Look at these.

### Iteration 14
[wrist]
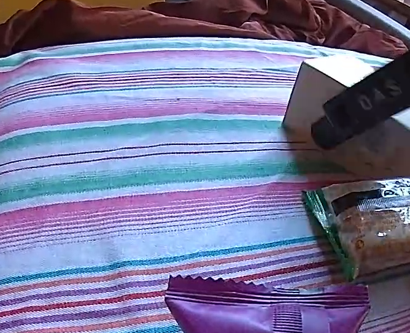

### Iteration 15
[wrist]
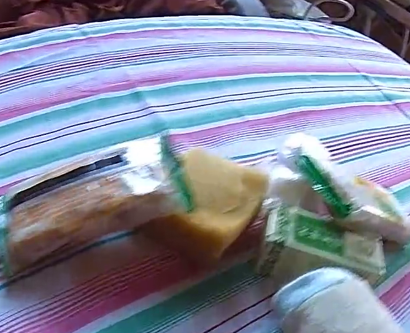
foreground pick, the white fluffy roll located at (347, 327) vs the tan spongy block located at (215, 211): the white fluffy roll
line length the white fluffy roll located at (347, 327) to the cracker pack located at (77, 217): 135 mm
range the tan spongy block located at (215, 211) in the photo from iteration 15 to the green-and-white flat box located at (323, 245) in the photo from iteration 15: 62 mm
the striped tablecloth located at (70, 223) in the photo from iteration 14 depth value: 161 mm
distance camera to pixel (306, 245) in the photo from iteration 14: 166 mm
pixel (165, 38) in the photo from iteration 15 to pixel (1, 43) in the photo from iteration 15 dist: 179 mm
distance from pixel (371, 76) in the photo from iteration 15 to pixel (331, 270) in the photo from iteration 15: 417 mm
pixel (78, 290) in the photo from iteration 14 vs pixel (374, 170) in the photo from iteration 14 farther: pixel (374, 170) in the photo from iteration 14
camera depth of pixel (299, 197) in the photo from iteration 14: 193 mm
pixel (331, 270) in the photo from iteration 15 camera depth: 175 mm
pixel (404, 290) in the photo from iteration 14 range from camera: 150 mm
